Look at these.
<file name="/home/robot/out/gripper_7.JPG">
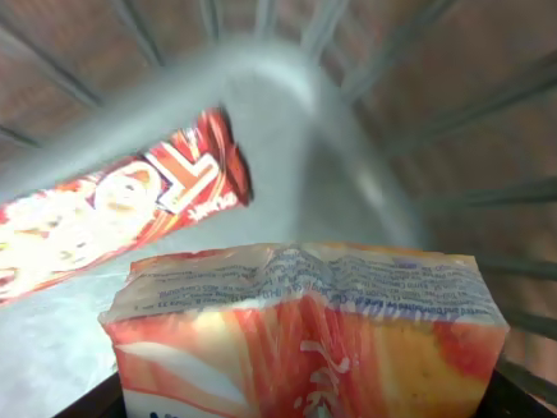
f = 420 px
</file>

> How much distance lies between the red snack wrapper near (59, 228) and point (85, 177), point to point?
2.8 centimetres
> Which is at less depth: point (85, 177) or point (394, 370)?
Point (394, 370)
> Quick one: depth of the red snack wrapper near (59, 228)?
20.4 centimetres
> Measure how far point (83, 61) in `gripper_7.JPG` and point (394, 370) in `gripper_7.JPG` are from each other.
16.9 centimetres
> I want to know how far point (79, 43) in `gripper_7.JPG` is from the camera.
16.3 centimetres
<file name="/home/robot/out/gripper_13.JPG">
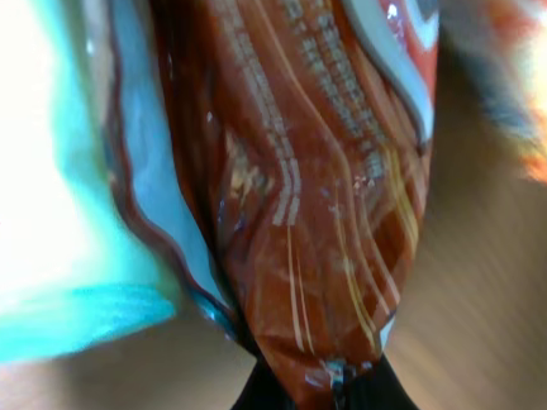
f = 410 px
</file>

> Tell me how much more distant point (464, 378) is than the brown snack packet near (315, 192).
8.1 centimetres
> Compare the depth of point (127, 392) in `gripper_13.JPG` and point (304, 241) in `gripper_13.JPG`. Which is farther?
Point (127, 392) in `gripper_13.JPG`
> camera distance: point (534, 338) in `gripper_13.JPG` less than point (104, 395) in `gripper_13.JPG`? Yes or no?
No
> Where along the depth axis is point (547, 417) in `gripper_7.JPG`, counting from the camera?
5.7 centimetres
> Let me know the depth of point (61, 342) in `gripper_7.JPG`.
22.0 centimetres
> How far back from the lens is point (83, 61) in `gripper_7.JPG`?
17.4 centimetres
